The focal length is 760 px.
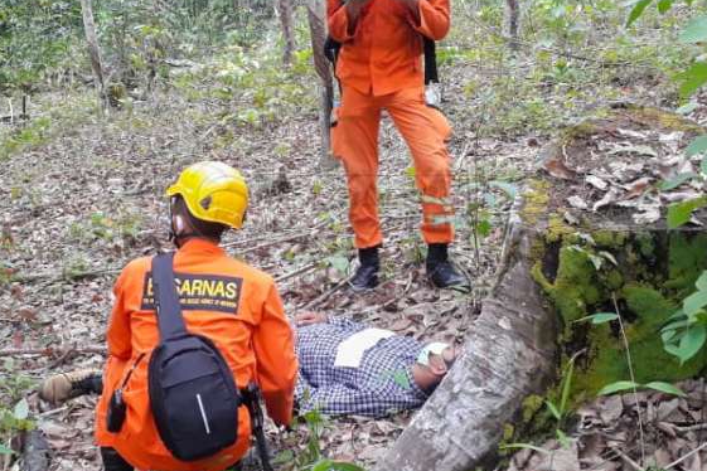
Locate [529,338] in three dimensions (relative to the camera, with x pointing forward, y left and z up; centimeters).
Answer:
(273, -62, -36)

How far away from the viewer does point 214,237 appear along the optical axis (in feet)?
10.2

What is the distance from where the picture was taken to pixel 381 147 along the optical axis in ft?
26.4

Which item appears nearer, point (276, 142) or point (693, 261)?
point (693, 261)

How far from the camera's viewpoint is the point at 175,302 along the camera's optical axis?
294cm

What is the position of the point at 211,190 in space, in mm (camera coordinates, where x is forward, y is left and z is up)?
(3046, 574, 181)

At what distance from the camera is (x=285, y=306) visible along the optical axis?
4.83 meters

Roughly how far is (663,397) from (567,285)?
49cm

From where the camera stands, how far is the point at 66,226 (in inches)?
280

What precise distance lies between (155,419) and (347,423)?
1.00m

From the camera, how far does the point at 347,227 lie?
18.9ft

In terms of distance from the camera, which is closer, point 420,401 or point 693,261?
point 693,261

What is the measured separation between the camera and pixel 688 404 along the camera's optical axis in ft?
8.44

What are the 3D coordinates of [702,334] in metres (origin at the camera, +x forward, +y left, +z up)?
(2.17, -0.98, -0.28)

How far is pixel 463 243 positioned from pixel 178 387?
265 cm

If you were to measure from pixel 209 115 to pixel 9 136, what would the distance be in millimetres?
3569

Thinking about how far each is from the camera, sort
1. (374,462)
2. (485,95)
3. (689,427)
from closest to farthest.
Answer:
1. (689,427)
2. (374,462)
3. (485,95)

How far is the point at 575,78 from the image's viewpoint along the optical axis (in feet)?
26.0

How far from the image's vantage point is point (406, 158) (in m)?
7.36

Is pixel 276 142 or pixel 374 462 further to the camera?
pixel 276 142

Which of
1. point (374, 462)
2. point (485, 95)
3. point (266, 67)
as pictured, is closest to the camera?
point (374, 462)

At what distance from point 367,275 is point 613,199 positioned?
6.86ft

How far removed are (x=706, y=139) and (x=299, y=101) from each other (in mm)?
8495
